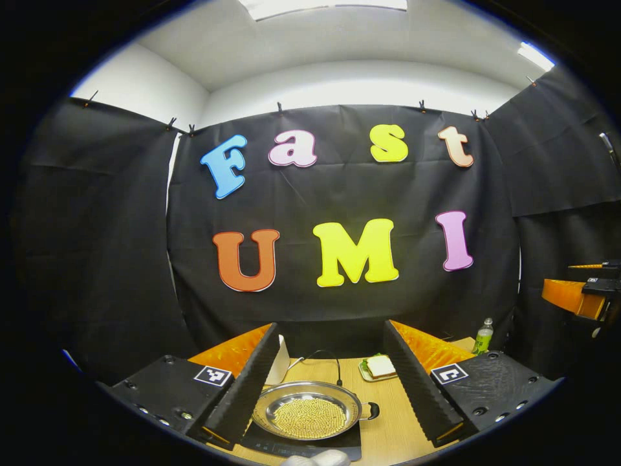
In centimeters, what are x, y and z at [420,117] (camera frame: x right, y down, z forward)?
(57.2, -72.7, 84.2)

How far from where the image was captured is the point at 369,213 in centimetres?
82.3

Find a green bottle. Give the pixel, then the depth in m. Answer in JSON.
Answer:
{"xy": [483, 336], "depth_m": 0.418}

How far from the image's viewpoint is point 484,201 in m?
0.725

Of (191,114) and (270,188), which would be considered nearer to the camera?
(270,188)

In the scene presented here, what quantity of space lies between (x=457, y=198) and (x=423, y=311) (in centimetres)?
60.9

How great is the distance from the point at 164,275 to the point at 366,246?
3.063 feet

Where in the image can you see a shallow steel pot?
(307,414)

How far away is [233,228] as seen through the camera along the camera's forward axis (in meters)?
0.858

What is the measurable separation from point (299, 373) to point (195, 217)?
0.881 metres

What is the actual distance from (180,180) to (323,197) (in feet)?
2.497

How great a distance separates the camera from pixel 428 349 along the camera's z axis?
0.085 meters

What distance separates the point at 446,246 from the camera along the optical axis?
733 millimetres

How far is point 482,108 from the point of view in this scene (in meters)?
0.836

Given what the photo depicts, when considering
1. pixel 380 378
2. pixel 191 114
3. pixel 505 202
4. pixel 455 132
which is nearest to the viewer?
pixel 380 378

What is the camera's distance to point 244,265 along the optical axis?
2.748 feet

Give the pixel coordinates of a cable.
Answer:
(336, 366)

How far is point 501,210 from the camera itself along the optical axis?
0.682m

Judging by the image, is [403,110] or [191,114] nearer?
[403,110]

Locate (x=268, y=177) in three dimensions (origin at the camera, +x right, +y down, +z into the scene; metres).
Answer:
(-0.188, -0.274, 0.868)

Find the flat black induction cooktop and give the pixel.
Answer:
[311, 445]
